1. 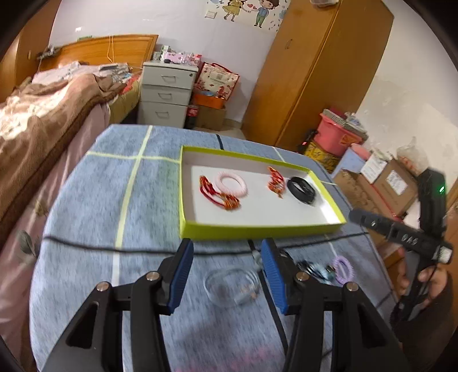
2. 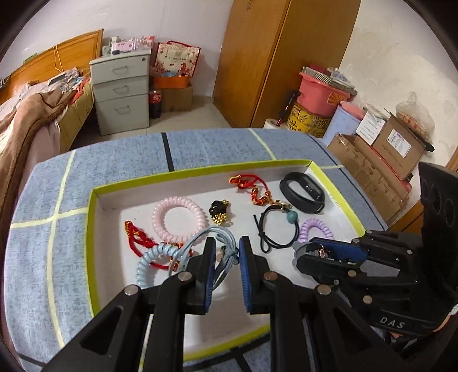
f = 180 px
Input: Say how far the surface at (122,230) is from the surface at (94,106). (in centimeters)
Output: That's roughly 121 cm.
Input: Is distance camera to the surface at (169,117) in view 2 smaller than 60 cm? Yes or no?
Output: no
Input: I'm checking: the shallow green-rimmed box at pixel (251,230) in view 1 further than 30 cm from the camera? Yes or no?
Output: no
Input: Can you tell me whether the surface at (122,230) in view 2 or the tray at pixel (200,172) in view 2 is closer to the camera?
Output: The surface at (122,230) in view 2 is nearer the lens.
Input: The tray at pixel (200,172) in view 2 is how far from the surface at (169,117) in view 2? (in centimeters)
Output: Estimated: 134 cm.
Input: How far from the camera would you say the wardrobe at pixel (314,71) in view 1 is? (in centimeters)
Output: The depth is 77 cm.
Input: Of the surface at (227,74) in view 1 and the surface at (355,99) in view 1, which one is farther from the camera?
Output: It's the surface at (227,74) in view 1.
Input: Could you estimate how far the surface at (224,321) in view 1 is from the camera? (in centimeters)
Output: Somewhere near 14 cm.
